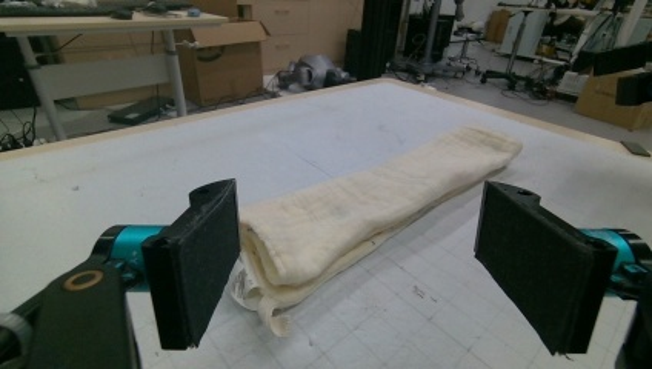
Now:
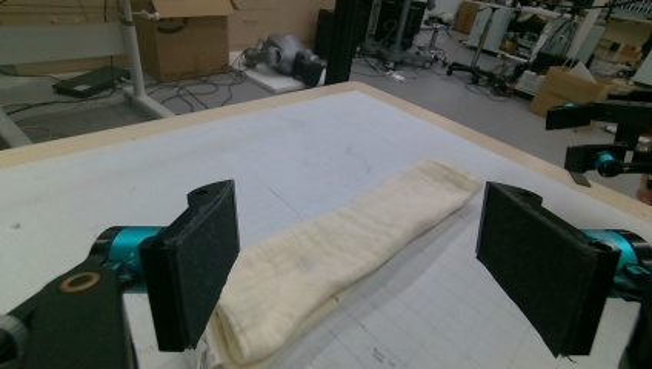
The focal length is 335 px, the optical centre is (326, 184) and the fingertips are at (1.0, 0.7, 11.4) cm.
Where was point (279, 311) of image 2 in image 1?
[315, 246]
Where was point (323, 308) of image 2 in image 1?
[359, 249]
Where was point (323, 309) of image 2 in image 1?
[359, 250]
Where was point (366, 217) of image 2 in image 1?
[400, 173]
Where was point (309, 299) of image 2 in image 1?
[345, 234]
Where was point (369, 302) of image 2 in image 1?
[407, 247]
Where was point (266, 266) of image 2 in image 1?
[301, 212]
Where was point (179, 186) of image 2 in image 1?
[217, 158]
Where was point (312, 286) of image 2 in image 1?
[348, 225]
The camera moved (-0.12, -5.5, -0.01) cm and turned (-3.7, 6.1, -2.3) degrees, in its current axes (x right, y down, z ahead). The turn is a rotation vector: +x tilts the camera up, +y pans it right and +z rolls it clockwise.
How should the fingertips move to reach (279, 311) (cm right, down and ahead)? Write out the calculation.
Match in image 1: (315, 246)
Lens distortion: small
Without the rotation = (315, 246) rotated by (3.7, -6.1, 2.3) degrees = (277, 223)
Parallax in y = 223 - 311 = -88 px
Pixels from centre = 223 - 184 = 39 px
Depth = (focal length * move down - pixels from centre * move ahead) / parallax = (335 * (-5.5) - 39 * (-0.01)) / (-88) = (-1842.5 - (-0.39)) / (-88) = -1842.11 / (-88) = 20.9 cm
Right of the camera = (x - centre x) * depth / focal length = (279 - 326) * 20.9 / 335 = -2.9 cm
Down from the camera = (y - centre y) * depth / focal length = (311 - 184) * 20.9 / 335 = 7.9 cm
From the fingertips = (right, down, depth) - fingertips = (-2.9, 7.9, 20.9) - (1.0, 0.7, 11.4) = (-3.9, 7.2, 9.5) cm
If I closed now, would that point be between the fingertips? no
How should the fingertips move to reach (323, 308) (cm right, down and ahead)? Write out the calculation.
Match in image 1: (359, 249)
Lens distortion: small
Without the rotation = (359, 249) rotated by (3.7, -6.1, 2.3) degrees = (321, 227)
Parallax in y = 227 - 308 = -81 px
Pixels from centre = 227 - 184 = 43 px
Depth = (focal length * move down - pixels from centre * move ahead) / parallax = (335 * (-5.5) - 43 * (-0.01)) / (-81) = (-1842.5 - (-0.43)) / (-81) = -1842.07 / (-81) = 22.7 cm
Right of the camera = (x - centre x) * depth / focal length = (323 - 326) * 22.7 / 335 = -0.2 cm
Down from the camera = (y - centre y) * depth / focal length = (308 - 184) * 22.7 / 335 = 8.4 cm
From the fingertips = (right, down, depth) - fingertips = (-0.2, 8.4, 22.7) - (1.0, 0.7, 11.4) = (-1.2, 7.7, 11.3) cm
If I closed now, would that point be between the fingertips? no
